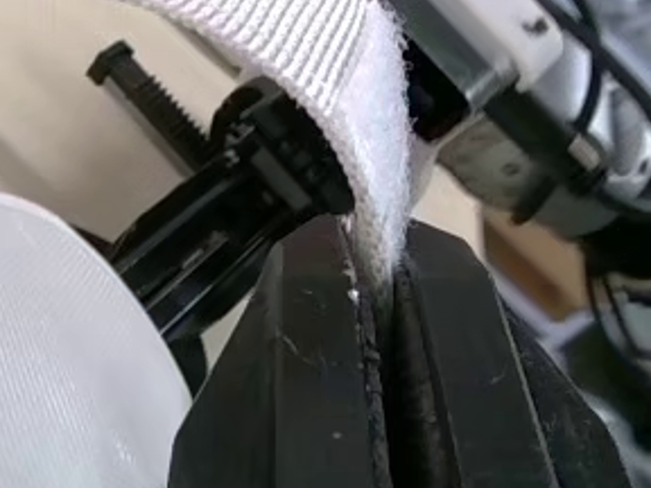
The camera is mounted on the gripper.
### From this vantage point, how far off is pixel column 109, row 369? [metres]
0.158

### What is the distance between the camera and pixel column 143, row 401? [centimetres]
16.2

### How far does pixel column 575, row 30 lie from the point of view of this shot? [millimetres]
272

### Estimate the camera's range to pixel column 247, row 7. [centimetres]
7.8

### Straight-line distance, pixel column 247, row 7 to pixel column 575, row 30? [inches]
8.5

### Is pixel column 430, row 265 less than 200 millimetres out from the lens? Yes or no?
yes

